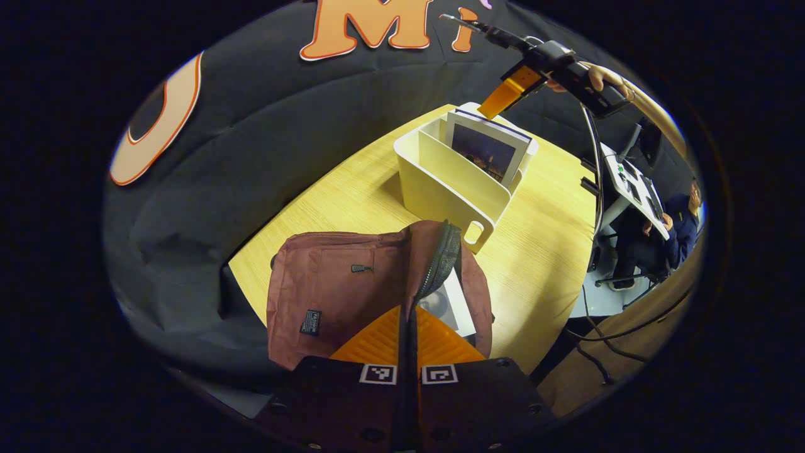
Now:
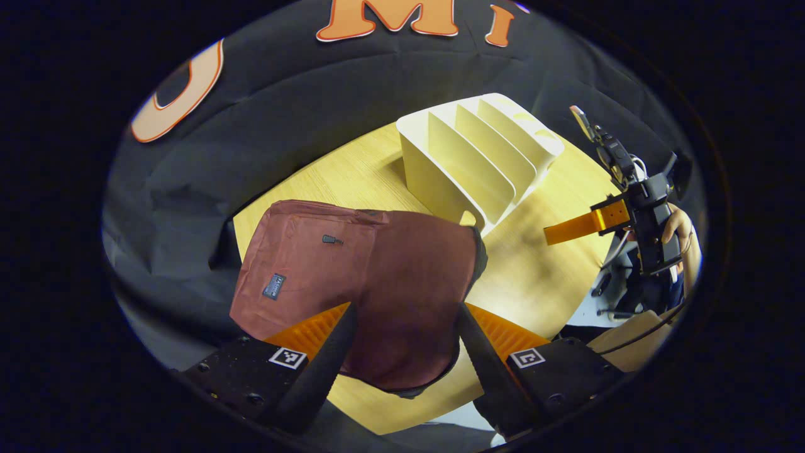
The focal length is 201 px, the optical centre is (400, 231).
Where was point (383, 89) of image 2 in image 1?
[363, 110]
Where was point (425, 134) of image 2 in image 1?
[417, 152]
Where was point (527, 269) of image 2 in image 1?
[537, 265]
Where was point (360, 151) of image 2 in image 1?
[346, 176]
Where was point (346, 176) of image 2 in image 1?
[340, 204]
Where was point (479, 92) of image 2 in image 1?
[446, 100]
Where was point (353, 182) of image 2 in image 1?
[349, 209]
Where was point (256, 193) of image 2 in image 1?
[248, 234]
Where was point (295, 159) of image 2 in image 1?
[285, 192]
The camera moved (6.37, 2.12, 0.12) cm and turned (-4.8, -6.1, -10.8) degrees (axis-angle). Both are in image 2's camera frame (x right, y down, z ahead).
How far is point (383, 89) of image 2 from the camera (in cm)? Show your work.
In image 1: (363, 110)
Lens distortion: too large to triangulate
Depth ≈ 40.8 cm
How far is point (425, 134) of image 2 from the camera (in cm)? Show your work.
In image 1: (417, 152)
Lens distortion: too large to triangulate
Depth ≈ 37.7 cm
